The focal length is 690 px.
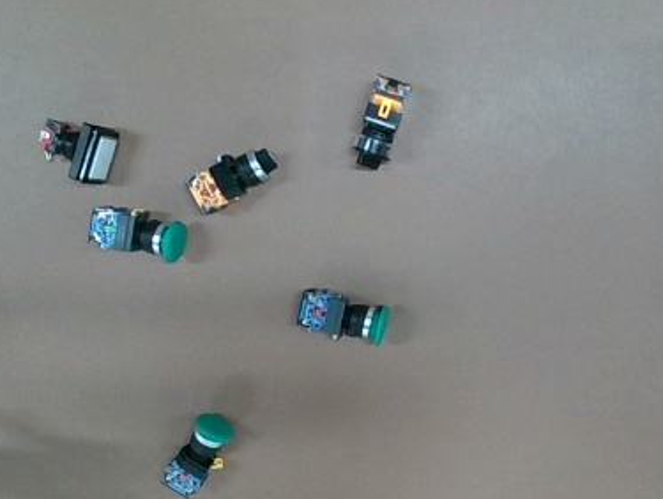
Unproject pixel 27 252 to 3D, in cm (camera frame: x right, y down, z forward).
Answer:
(-28.3, 0.4, 67.2)

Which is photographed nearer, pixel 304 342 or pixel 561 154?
pixel 561 154

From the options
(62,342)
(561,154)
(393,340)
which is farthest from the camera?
(62,342)

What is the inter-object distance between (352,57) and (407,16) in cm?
5.8

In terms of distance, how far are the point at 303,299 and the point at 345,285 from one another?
1.64 inches

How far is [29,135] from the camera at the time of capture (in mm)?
660

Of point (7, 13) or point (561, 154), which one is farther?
point (7, 13)

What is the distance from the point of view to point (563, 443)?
0.619 metres

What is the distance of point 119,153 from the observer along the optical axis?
0.649 meters

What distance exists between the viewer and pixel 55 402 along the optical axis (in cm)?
68.6

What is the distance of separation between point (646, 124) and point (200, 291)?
42.8 cm

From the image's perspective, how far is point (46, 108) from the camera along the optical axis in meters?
0.655

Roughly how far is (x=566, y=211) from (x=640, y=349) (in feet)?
0.480

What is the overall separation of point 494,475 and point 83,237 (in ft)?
1.466

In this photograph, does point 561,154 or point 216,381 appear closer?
point 561,154

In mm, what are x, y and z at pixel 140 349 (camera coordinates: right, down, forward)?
(-181, 96, 667)

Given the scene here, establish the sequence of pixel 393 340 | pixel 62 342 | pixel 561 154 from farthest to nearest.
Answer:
pixel 62 342 > pixel 393 340 > pixel 561 154

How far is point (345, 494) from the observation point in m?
0.654

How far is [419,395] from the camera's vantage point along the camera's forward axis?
2.080 ft

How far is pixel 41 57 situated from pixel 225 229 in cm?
22.1

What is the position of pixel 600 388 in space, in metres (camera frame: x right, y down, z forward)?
(0.251, 0.129, 0.609)

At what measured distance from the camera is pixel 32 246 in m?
0.671

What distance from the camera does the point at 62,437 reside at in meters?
0.689
